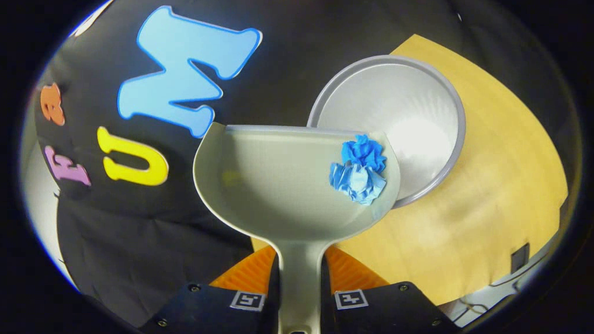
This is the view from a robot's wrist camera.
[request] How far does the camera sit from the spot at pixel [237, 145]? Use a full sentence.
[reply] The distance between the lens and the spot at pixel [237, 145] is 0.186 metres.
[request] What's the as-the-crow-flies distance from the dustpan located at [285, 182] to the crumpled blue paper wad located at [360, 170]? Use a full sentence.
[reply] The real-world distance between the dustpan located at [285, 182] and the crumpled blue paper wad located at [360, 170] is approximately 0.068 metres.
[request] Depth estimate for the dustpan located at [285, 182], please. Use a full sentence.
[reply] Along the camera's viewing axis, the dustpan located at [285, 182] is 0.170 metres out.
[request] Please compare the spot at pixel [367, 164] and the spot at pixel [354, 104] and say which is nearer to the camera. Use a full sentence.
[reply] When the spot at pixel [367, 164] and the spot at pixel [354, 104] are compared by distance to the camera, the closer is the spot at pixel [367, 164].
